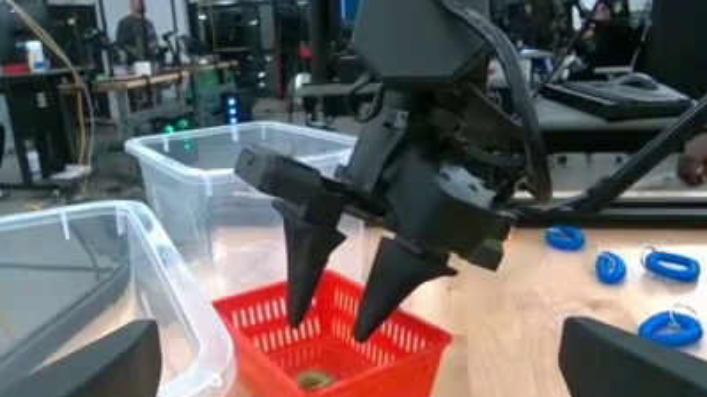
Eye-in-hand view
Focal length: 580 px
Prompt: The gripper tips — how far from the red basket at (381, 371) in cm? Roughly is fine. Say it as you would aloud.
Response: twenty-three centimetres

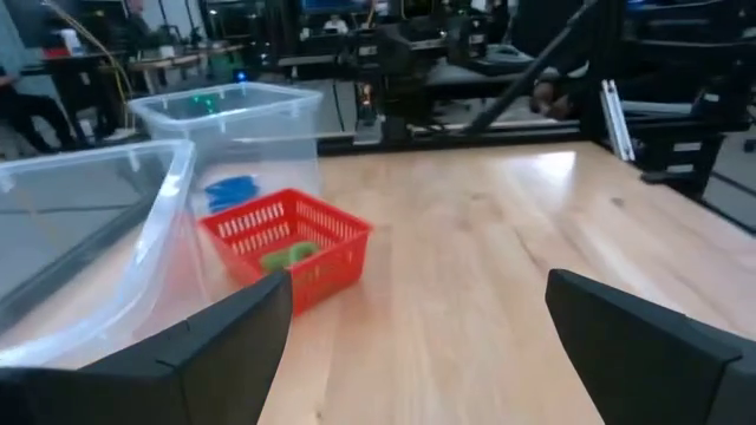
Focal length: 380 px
Prompt: The gripper tips — how far from the red basket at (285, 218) in cm? Roughly is fine. Say it as you would aloud.
Response: thirty-four centimetres

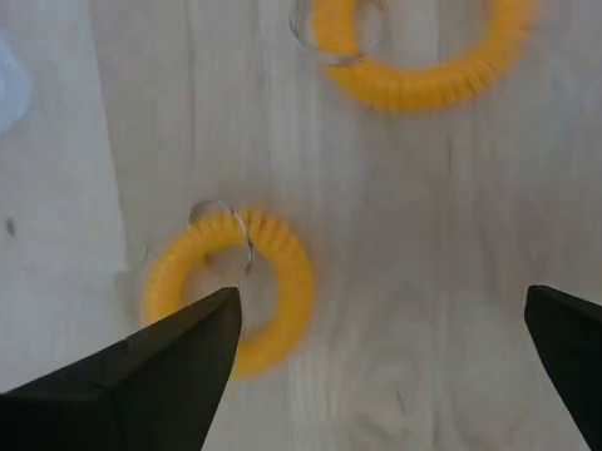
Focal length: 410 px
Prompt: The gripper tips — how far from the yellow spring keychain at (226, 229) in cm? Roughly is fine. Say it as you would aloud.
Response: five centimetres

